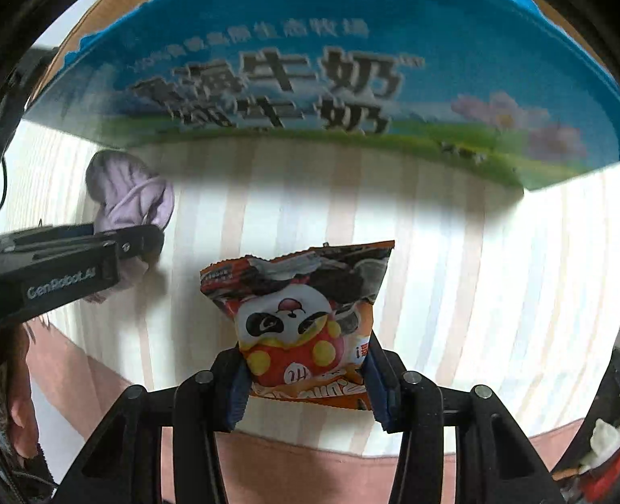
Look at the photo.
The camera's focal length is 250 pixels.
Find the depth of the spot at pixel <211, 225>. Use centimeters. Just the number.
17.2
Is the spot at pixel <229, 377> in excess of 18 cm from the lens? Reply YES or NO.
NO
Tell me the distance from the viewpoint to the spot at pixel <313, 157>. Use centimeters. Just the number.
16.3
